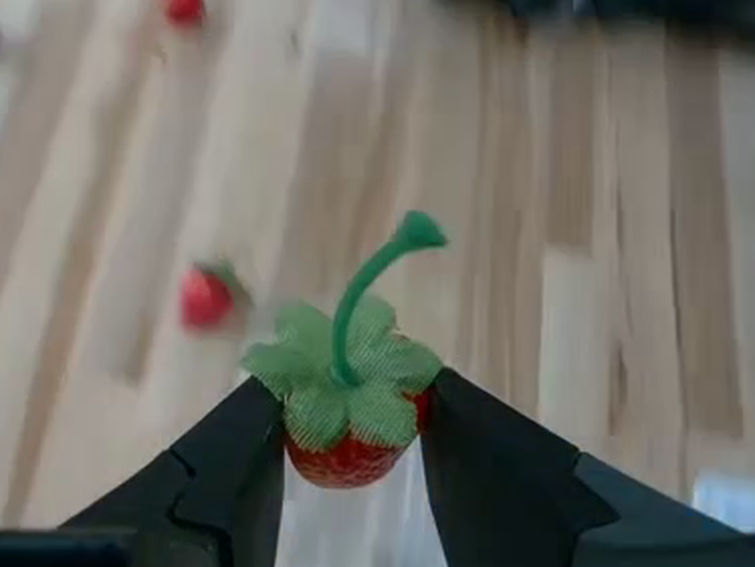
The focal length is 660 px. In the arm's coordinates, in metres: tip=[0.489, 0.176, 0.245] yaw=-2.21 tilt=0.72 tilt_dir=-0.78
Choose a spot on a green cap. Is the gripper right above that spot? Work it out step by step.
Green cap: at (340, 374)
Going straight down, the gripper lands at: (364, 403)
Offset right in the picture ≈ -0.006 m
Offset up in the picture ≈ 0.003 m
Picture right, in the arm's axes = (cos(yaw), sin(yaw)) = (cos(-2.21), sin(-2.21)) = (-0.597, -0.803)
Picture up, in the arm's axes = (-sin(yaw), cos(yaw)) = (0.803, -0.597)
Move = offset right · picture right + offset up · picture up = -0.006 · (-0.597, -0.803) + 0.003 · (0.803, -0.597) = (0.006, 0.003) m
Goal = tip + move = (0.489, 0.176) + (0.006, 0.003) = (0.495, 0.179) m
Distance to move = √(0.006² + 0.003²) = 0.007 m
Lined up (within 0.02 m)? 0.007 < 0.02, so yes
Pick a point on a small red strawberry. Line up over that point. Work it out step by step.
Small red strawberry: at (344, 448)
Going straight down, the gripper lands at: (364, 403)
Offset right in the picture ≈ -0.005 m
Offset up in the picture ≈ -0.008 m
Picture right, in the arm's axes = (cos(yaw), sin(yaw)) = (cos(-2.21), sin(-2.21)) = (-0.597, -0.803)
Picture up, in the arm's axes = (-sin(yaw), cos(yaw)) = (0.803, -0.597)
Move = offset right · picture right + offset up · picture up = -0.005 · (-0.597, -0.803) + (-0.008) · (0.803, -0.597) = (-0.003, 0.009) m
Goal = tip + move = (0.489, 0.176) + (-0.003, 0.009) = (0.486, 0.185) m
Distance to move = √((-0.003)² + 0.009²) = 0.009 m
Already lined up (within 0.02 m)? 0.009 < 0.02, so yes
